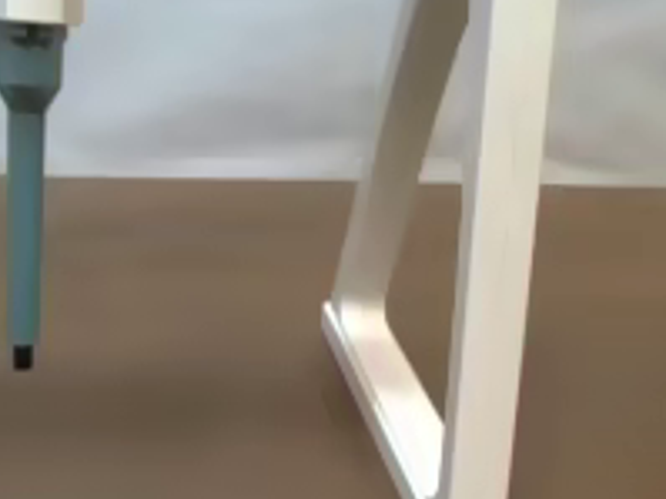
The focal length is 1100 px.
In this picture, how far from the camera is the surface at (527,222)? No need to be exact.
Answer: 13 inches.
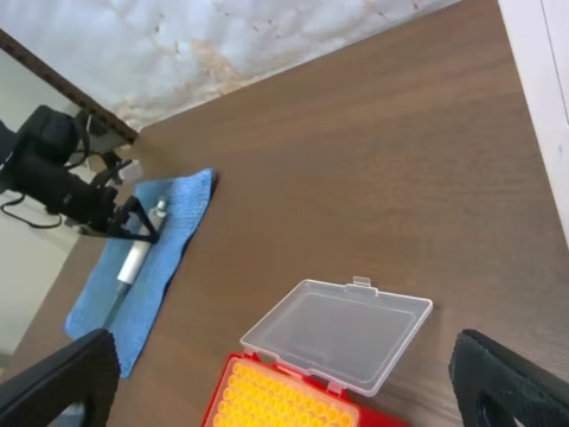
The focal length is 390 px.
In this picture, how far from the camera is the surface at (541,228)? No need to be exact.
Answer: 10 inches.
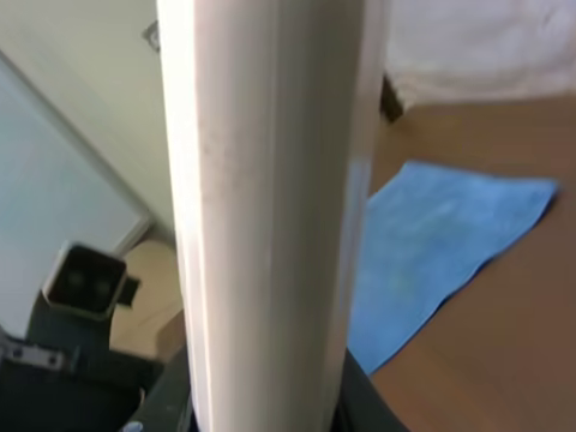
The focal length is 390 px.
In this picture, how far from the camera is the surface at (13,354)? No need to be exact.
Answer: 8 inches.
